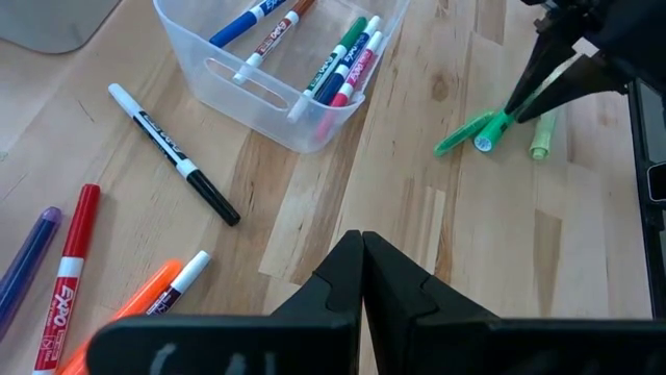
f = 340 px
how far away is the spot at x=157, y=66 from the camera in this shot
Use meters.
Seen from the camera, the spot at x=157, y=66 lies at a depth of 0.264 m.
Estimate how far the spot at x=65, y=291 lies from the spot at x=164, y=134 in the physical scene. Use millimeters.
Taking depth into account, the spot at x=164, y=134 and the spot at x=65, y=291 are 114 mm apart.
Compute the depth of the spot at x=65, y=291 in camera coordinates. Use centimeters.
The distance between the lens and the spot at x=65, y=291 is 19.3 cm.
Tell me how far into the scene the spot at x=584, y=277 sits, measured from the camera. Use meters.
The spot at x=584, y=277 lies at roughly 0.306 m from the camera.
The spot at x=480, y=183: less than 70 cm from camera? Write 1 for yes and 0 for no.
1
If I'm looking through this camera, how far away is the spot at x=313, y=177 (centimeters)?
The spot at x=313, y=177 lies at roughly 26.8 cm from the camera.
